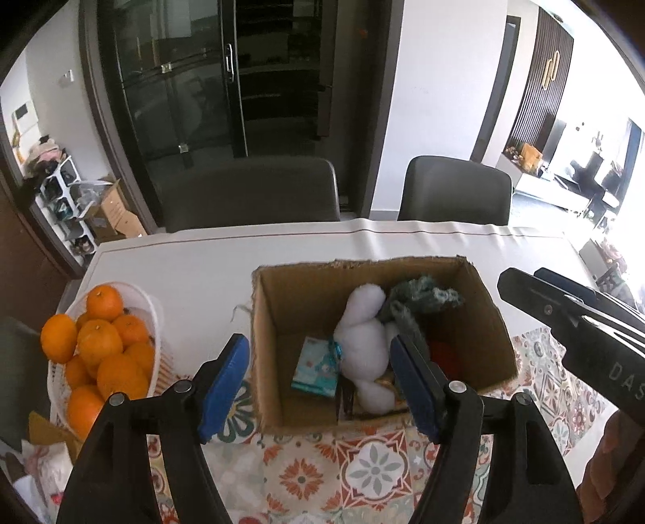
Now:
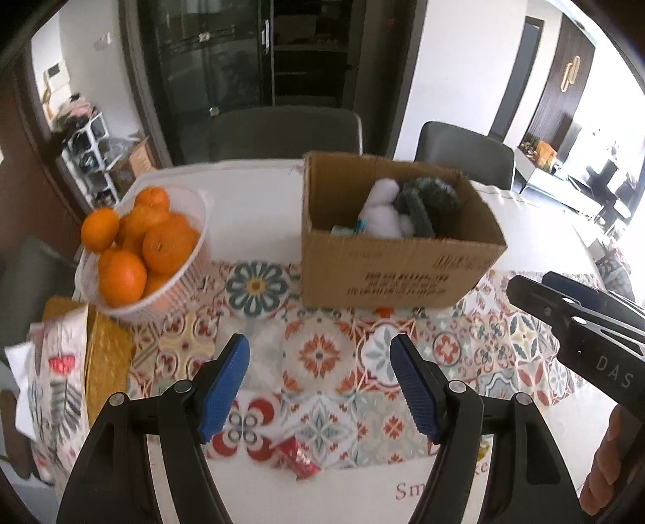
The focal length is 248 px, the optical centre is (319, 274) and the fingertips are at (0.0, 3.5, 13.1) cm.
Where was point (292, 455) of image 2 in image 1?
out of view
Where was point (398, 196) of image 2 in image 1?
[383, 307]
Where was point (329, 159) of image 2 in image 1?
[286, 275]
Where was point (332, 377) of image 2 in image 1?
[317, 499]
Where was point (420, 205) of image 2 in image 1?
[413, 325]
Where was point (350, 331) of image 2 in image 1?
[332, 454]
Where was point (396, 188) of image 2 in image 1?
[380, 297]
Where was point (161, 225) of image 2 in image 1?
[111, 355]
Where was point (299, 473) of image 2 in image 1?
out of view
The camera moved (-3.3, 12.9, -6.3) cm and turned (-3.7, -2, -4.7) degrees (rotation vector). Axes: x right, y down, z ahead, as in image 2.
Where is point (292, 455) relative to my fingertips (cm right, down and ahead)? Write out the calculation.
Same point in image 1: out of view, so can't triangulate
Depth by eye ≈ 22.2 cm
Right of the camera ≈ -3.0 cm
Down from the camera ≈ 20.3 cm
Offset = (right, down, depth) − fingertips = (-3.0, 20.3, 22.2) − (0.0, 3.5, 13.1) = (-3.0, 16.8, 9.1) cm
Is that point where the fingertips would close? no
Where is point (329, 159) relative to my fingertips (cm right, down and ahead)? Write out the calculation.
Same point in image 1: (286, 275)
Lens distortion: too large to triangulate
Depth by eye ≈ 29.2 cm
Right of the camera ≈ 1.3 cm
Down from the camera ≈ -14.6 cm
Offset = (right, down, depth) − fingertips = (1.3, -14.6, 29.2) − (0.0, 3.5, 13.1) = (1.3, -18.1, 16.1) cm
Is that point where the fingertips would close? no
